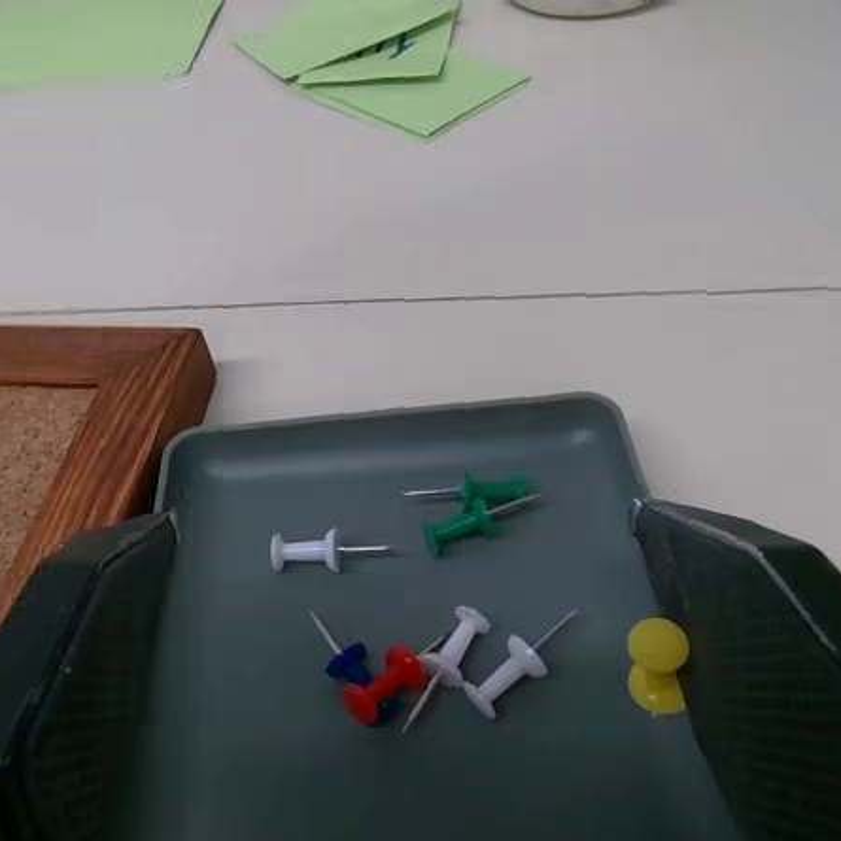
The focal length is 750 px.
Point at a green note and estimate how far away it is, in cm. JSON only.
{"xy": [412, 55], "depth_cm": 29.5}
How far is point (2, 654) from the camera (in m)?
0.064
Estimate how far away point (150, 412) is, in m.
0.169
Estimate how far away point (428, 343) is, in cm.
20.0
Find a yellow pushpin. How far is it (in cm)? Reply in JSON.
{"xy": [656, 643], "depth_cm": 8.9}
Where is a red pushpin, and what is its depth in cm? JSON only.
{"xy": [405, 671], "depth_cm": 14.0}
